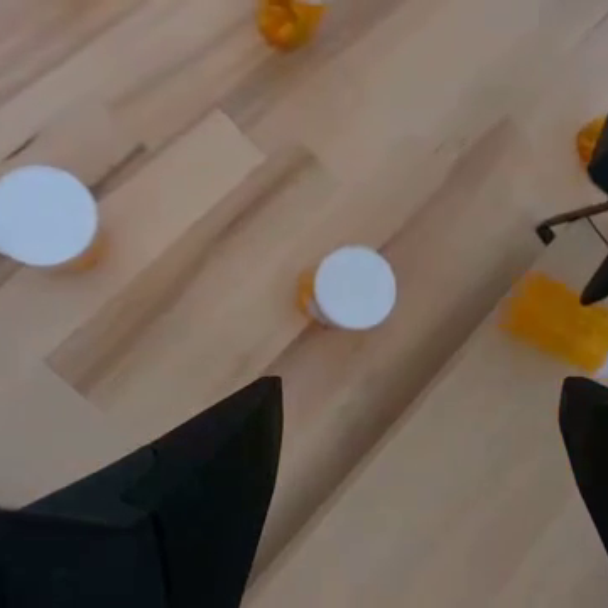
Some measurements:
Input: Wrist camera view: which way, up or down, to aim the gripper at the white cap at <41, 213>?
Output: up
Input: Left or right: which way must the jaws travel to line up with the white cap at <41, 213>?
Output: left
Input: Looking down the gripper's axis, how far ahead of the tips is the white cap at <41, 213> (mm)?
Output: 147 millimeters
